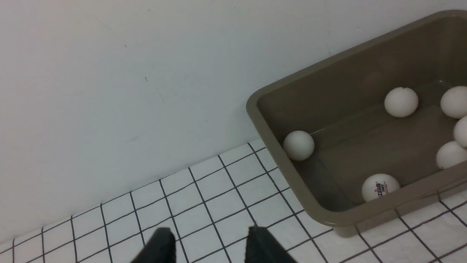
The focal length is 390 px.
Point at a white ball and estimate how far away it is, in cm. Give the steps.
Location: (298, 146)
Endpoints: (291, 132), (306, 158)
Apparent span = √((306 - 291)² + (158 - 132)²) = 30 px
Real span ≈ 3.9 cm
Depth = focal length × real span / apparent span = 390 × 3.9 / 30 = 50.7 cm
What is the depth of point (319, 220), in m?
0.36
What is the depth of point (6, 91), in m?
0.44
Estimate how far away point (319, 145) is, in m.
0.54
